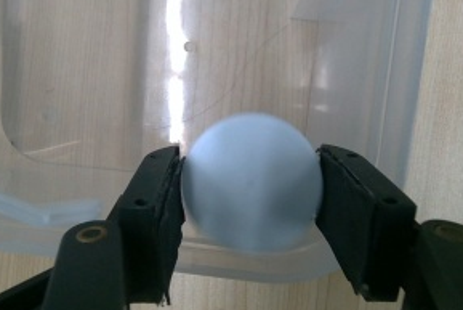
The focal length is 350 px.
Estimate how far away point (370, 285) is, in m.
0.076
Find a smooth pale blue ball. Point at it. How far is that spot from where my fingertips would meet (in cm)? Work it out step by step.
Where the fingertips would meet: pixel (244, 177), depth: about 11.4 cm
Smooth pale blue ball: pixel (252, 182), depth: about 9.1 cm
Ahead = object depth - fingertip depth = 9.1 - 11.4 = -2.3 cm
Right of the fingertips: about 0.0 cm
Down from the fingertips: about 0.0 cm
Distance = sqrt(ahead^2 + right^2 + down^2) = sqrt((-2.3)^2 + 0.0^2 + 0.0^2) = 2.3 cm
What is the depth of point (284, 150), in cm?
9.1
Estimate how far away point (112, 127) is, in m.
0.199
